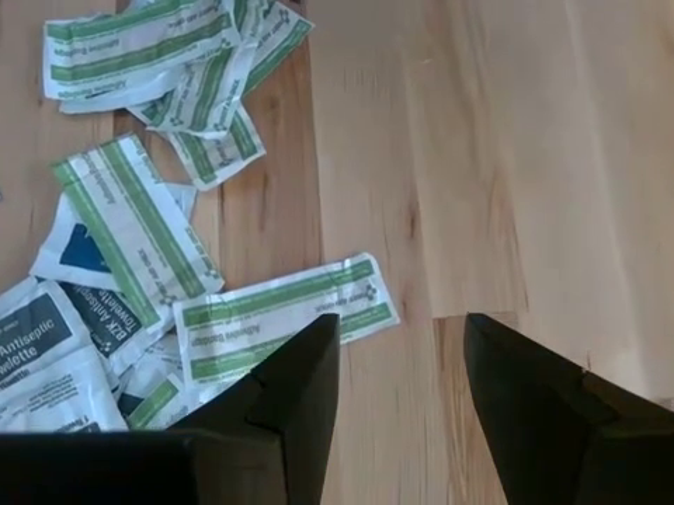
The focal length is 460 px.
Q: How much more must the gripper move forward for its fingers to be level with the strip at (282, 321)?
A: 6.9 cm
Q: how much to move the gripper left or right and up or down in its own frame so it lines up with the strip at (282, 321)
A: left: 4.4 cm and down: 3.6 cm
